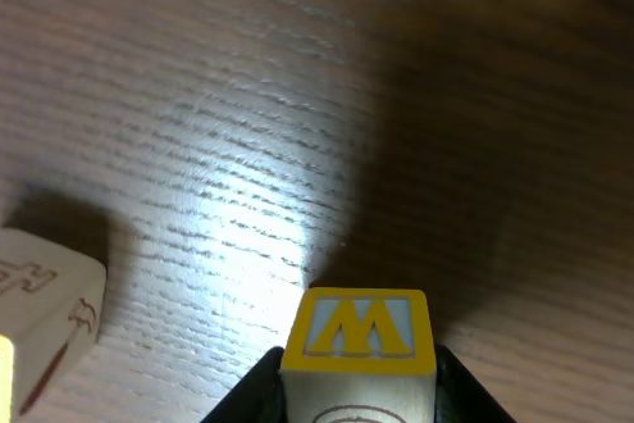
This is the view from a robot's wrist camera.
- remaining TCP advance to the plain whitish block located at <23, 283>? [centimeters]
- Still 0.7 cm.
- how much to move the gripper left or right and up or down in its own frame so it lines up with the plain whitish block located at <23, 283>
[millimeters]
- You'd move 74 mm left and 21 mm up.
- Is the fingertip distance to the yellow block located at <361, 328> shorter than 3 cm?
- yes
